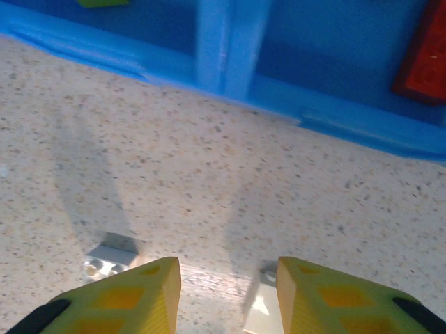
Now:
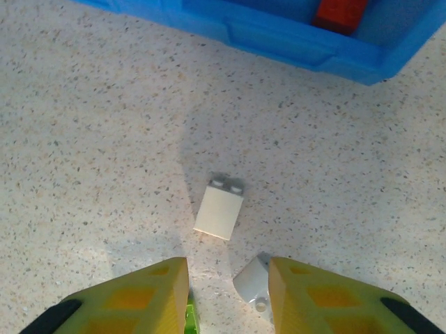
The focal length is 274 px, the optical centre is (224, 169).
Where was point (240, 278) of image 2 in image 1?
out of view
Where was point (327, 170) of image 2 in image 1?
[402, 260]
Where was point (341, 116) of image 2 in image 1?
[421, 199]
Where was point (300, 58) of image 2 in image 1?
[386, 146]
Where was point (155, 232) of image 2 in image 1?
[195, 324]
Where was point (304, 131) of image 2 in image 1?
[376, 215]
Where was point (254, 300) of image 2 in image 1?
out of view
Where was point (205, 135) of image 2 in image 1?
[256, 218]
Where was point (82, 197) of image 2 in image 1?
hidden
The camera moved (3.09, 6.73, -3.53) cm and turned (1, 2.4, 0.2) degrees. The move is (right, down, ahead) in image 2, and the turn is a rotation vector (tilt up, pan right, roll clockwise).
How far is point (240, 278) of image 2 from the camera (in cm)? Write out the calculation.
In image 1: out of view, so can't triangulate
Depth by eye ≈ 23.6 cm
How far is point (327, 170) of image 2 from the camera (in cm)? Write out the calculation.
In image 1: (402, 260)
Lens distortion: small
Without the rotation = (402, 260) rotated by (-1, -2.4, -0.2) degrees = (387, 262)
Shift in y = 262 - 170 = 92 px
Pixels from centre = 262 - 169 = 93 px
Depth = (focal length × move down - pixels from centre × move ahead) / shift = (274 × 6.73 - 93 × (-3.53)) / 92 = (1844.02 - (-328.29)) / 92 = 2172.31 / 92 = 23.6 cm
